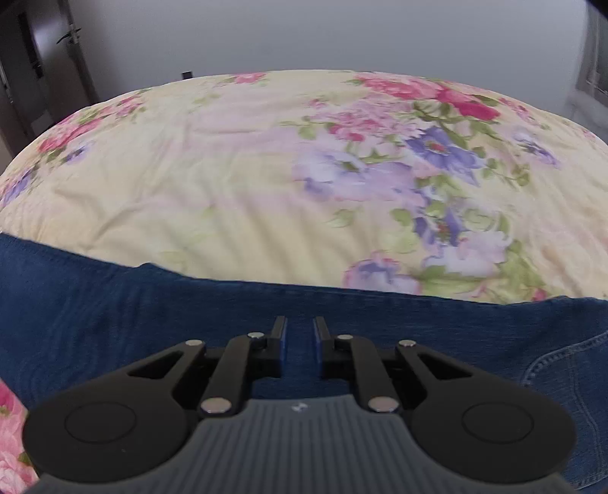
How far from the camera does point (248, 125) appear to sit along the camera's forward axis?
370 millimetres

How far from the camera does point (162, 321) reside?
21.1cm

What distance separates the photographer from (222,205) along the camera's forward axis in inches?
11.12

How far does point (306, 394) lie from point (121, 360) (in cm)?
15.4

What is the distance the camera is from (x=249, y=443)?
0.145 feet

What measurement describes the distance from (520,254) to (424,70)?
58.66 inches

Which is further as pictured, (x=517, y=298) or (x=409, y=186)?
(x=409, y=186)

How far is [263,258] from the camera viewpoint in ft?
0.79

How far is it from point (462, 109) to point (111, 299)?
533 mm

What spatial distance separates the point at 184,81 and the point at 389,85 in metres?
0.49

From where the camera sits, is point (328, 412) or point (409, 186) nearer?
point (328, 412)

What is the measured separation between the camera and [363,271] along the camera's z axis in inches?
8.66

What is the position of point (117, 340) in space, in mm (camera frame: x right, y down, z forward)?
(-157, 74, 200)

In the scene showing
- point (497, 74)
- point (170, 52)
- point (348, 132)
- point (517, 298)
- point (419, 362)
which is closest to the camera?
point (419, 362)

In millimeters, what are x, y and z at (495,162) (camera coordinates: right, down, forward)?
(254, -120, 291)

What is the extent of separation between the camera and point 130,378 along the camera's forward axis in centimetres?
6.0

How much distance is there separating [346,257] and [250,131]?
0.786 ft

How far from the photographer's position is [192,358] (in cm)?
7.6

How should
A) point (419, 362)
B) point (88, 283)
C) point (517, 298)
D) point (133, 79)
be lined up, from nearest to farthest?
point (419, 362)
point (517, 298)
point (88, 283)
point (133, 79)

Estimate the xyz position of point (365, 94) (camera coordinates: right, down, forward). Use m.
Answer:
(0.106, -0.260, 0.401)

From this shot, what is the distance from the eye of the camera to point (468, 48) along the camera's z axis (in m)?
1.00

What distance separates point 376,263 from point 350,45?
1.51 metres

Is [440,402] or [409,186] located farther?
[409,186]
